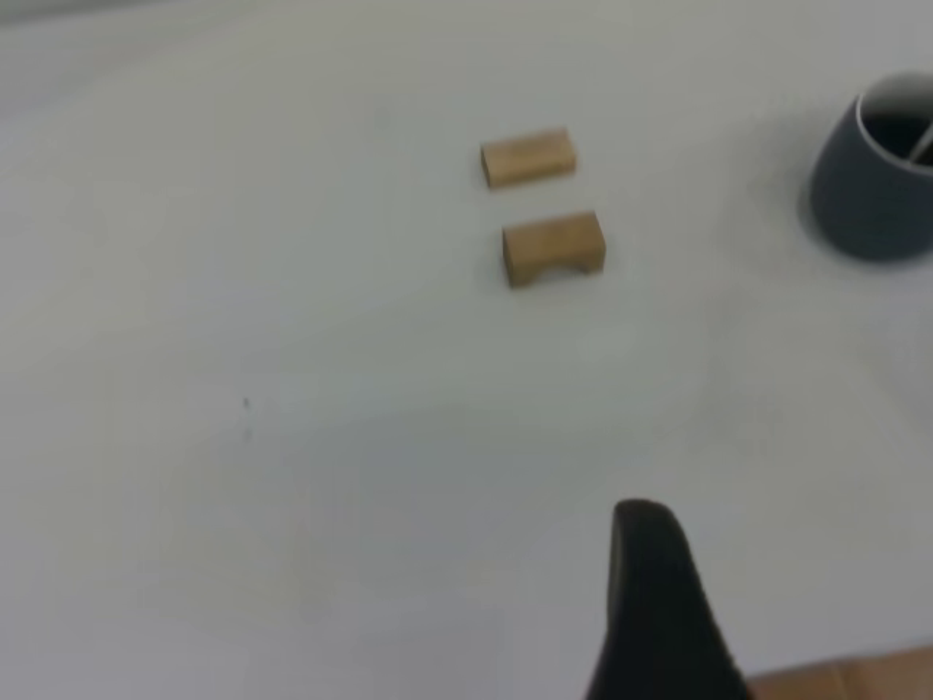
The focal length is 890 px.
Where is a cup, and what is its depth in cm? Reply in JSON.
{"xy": [875, 188], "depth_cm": 52.6}
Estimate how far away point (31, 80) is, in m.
0.684
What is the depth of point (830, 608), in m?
0.469
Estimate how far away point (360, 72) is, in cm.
67.3
